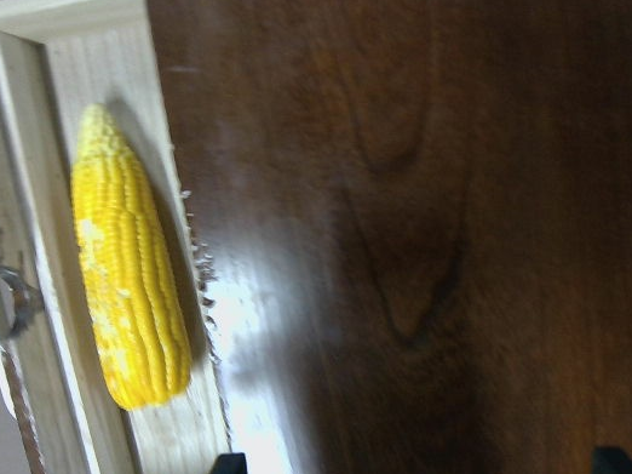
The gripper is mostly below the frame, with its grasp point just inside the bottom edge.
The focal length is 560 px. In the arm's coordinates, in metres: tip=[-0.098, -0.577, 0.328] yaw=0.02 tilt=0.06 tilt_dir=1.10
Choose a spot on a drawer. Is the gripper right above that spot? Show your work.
Drawer: at (116, 473)
Going straight down, the gripper lands at: (391, 357)
Error right in the image ≈ -0.176 m
Error up in the image ≈ -0.090 m
Image right, in the arm's axes = (cos(yaw), sin(yaw)) = (cos(0.02), sin(0.02)) = (1.000, 0.020)
Image up, in the arm's axes = (-sin(yaw), cos(yaw)) = (-0.020, 1.000)
Move = error right × image right + error up × image up = -0.176 × (1.000, 0.020) + (-0.090) × (-0.020, 1.000) = (-0.174, -0.094) m
Target = tip + move = (-0.098, -0.577) + (-0.174, -0.094) = (-0.272, -0.671) m
Length of the move = √((-0.174)² + (-0.094)²) = 0.198 m
Lined up (within 0.02 m)? 0.198 ≥ 0.02, so no
